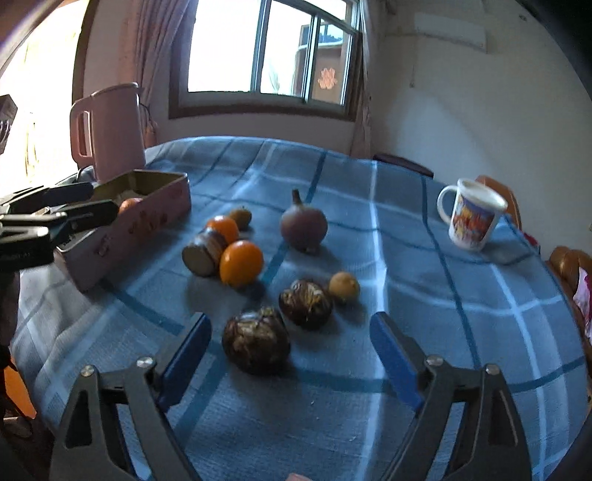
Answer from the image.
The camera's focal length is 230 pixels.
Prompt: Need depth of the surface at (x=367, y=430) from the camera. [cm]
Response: About 9.5 cm from the camera.

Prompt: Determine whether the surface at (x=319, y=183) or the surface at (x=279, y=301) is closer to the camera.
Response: The nearer one is the surface at (x=279, y=301).

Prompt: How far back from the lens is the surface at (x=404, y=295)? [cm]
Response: 19.0 cm from the camera.

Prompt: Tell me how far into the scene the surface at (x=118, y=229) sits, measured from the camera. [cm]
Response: Estimated at 18.1 cm.

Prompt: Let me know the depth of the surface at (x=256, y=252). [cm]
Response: 18.3 cm, roughly.

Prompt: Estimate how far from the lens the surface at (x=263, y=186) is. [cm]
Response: Its depth is about 35.1 cm.

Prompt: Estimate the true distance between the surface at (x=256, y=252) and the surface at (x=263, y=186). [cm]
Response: Looks like 20.0 cm.

